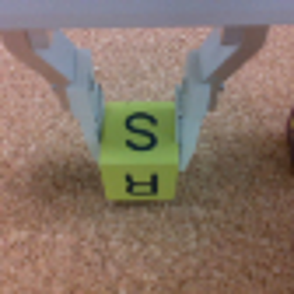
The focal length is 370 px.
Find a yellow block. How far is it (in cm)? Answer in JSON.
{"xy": [138, 159], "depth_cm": 16.7}
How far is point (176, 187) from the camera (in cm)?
19.6
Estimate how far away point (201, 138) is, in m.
0.218
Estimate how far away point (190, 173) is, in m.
0.202
